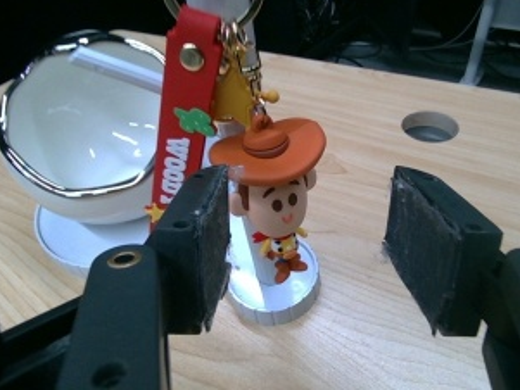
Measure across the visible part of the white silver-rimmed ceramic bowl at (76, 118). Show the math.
Actual span ≈ 12.1 cm
Edge pixels: (68, 217), (86, 34)
Span in pixels = √((86 − 68)² + (217 − 34)²) = 184 px
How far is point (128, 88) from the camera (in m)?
0.295
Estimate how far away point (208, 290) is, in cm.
7.9
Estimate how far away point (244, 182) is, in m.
0.120
